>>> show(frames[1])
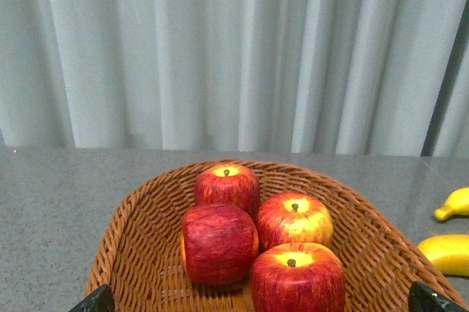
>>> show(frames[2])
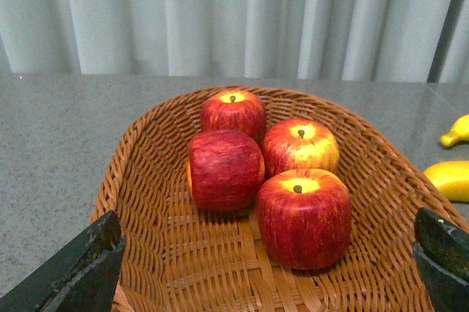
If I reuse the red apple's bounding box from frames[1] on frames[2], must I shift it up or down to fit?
Up.
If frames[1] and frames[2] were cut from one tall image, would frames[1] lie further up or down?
Up.
